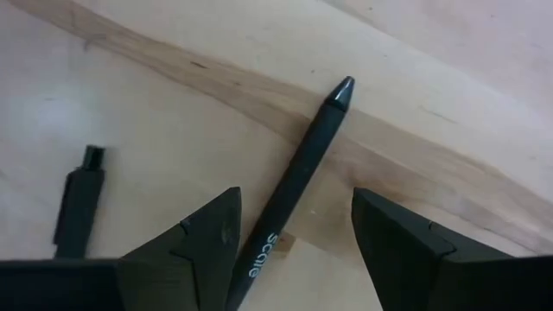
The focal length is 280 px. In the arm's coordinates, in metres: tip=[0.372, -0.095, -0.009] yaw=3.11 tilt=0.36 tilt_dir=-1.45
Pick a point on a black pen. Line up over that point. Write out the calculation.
Black pen: pixel (294, 187)
Spot straight below the gripper: (302, 201)
Offset right in the picture ≈ -0.003 m
Offset up in the picture ≈ 0.006 m
Picture right, in the arm's axes = (cos(yaw), sin(yaw)) = (cos(3.11), sin(3.11)) = (-1.000, 0.032)
Picture up, in the arm's axes = (-sin(yaw), cos(yaw)) = (-0.032, -1.000)
Move = offset right * picture right + offset up * picture up = -0.003 * (-1.000, 0.032) + 0.006 * (-0.032, -1.000) = (0.003, -0.006) m
Goal = tip + move = (0.372, -0.095) + (0.003, -0.006) = (0.375, -0.101) m
Length of the move = sqrt(0.003^2 + (-0.006)^2) = 0.007 m
Already lined up (within 0.02 m)? 0.007 < 0.02, so yes
